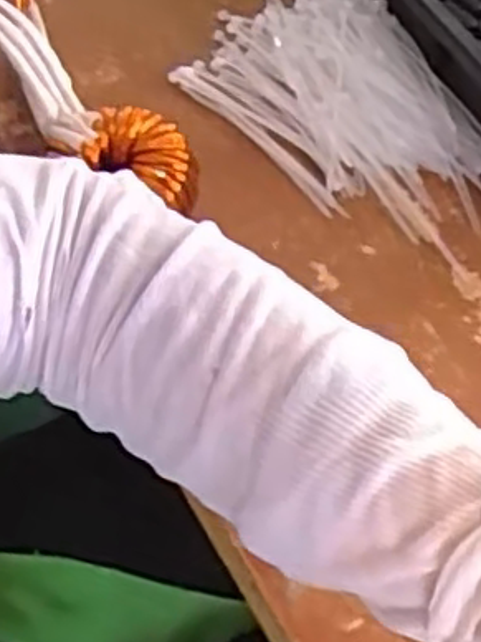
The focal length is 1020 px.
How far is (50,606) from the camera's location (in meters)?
0.576

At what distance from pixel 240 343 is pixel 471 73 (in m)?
0.361

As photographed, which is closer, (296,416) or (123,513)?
(296,416)

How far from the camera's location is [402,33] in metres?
0.639

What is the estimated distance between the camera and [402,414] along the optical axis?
0.283 meters

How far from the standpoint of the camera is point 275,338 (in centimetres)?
29.7

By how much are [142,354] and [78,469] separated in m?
0.340

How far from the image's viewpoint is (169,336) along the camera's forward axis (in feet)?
0.999

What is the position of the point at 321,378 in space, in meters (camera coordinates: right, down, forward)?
(0.022, 0.015, 0.288)

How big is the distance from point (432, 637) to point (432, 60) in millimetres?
416

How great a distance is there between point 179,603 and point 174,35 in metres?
0.359

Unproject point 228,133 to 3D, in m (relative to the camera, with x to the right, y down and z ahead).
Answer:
(-0.007, -0.116, 0.623)

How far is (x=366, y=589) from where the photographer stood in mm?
296

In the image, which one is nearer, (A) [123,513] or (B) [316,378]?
(B) [316,378]

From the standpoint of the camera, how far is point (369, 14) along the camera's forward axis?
649 mm

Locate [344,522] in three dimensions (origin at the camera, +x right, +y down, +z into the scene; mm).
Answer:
(28, 53, 281)

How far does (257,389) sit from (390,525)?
0.168 feet

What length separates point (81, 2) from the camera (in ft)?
2.277

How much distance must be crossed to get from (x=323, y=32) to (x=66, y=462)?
31.4 centimetres

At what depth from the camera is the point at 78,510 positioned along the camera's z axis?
24.98 inches
